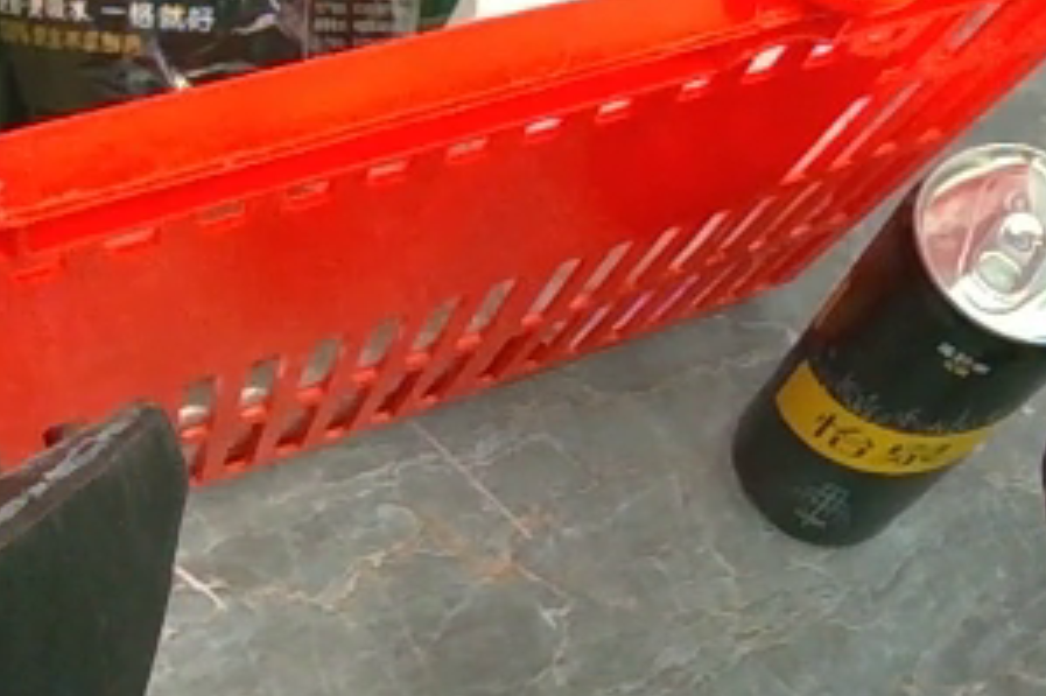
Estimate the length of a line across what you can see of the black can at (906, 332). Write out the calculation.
True size ≈ 5.2 cm
Edge pixels: (847, 273), (995, 421)
Size in the image = √((995 − 847)² + (421 − 273)²) = 209 px
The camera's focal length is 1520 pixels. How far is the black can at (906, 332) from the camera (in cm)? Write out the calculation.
Distance from the camera = focal length × true size ÷ size in the image = 1520 × 5.2 ÷ 209 = 37.8 cm
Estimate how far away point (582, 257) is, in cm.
36.6
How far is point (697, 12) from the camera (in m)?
0.251
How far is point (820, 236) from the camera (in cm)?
45.0
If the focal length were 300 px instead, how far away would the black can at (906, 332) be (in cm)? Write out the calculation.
Distance from the camera = focal length × true size ÷ size in the image = 300 × 5.2 ÷ 209 = 7.5 cm
